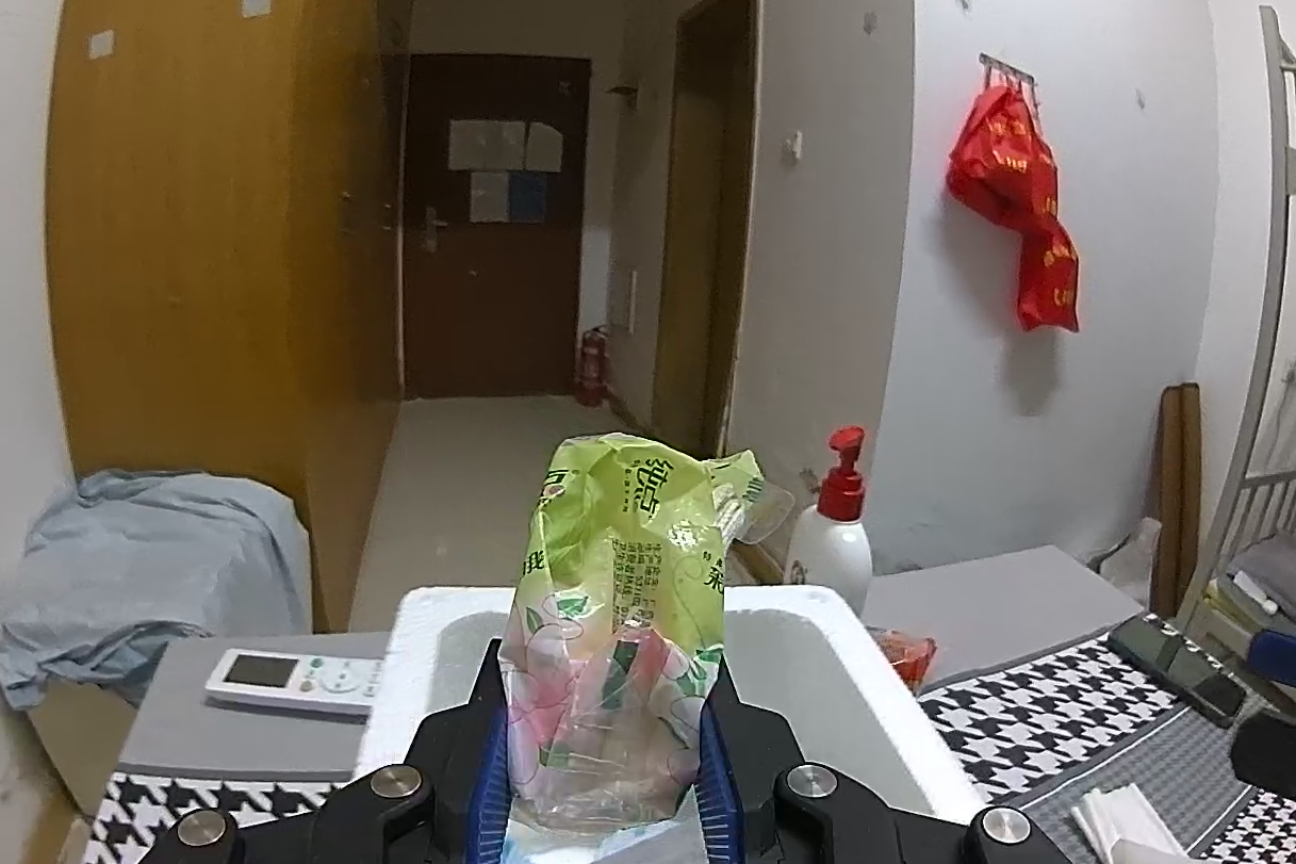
[request] Test: the green plastic tissue pack width greater than 0.02 m? Write 1 for yes and 0 for no.
[reply] 1
[request] what depth is the remote at
[meters] A rough figure will do. Tell me briefly.
[reply] Somewhere near 0.40 m.
[request] Which sits in front relative to the camera, the open white foam box or the green plastic tissue pack? Tell me briefly.
[reply] The green plastic tissue pack is in front.
